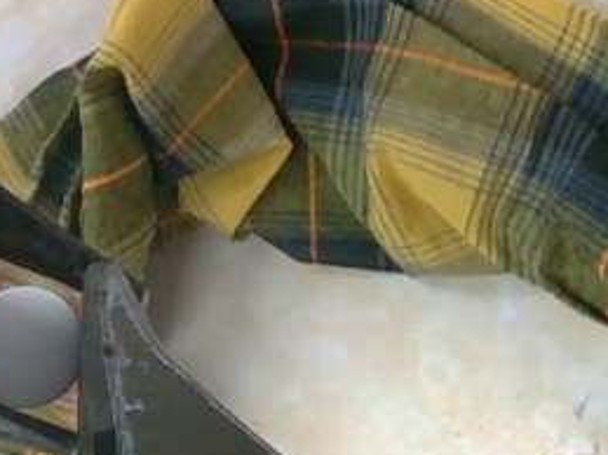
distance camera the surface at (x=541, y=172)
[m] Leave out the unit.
0.314
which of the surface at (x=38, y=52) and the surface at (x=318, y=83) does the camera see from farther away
surface at (x=38, y=52)
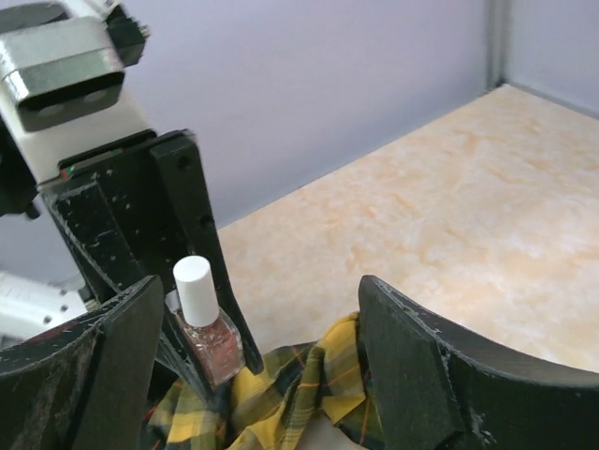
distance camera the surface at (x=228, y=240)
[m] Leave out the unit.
0.693
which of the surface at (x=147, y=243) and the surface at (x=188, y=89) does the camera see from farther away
surface at (x=188, y=89)
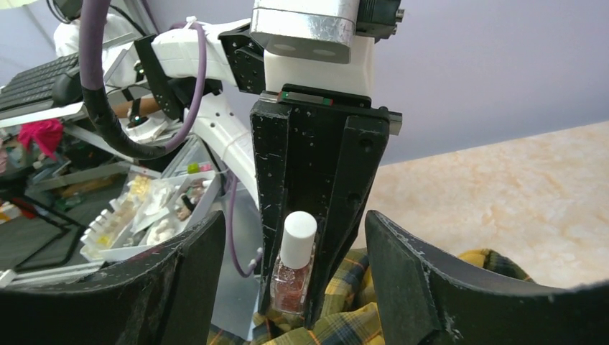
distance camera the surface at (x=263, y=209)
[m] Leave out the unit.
0.179
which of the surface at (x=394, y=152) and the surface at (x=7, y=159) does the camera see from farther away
surface at (x=7, y=159)
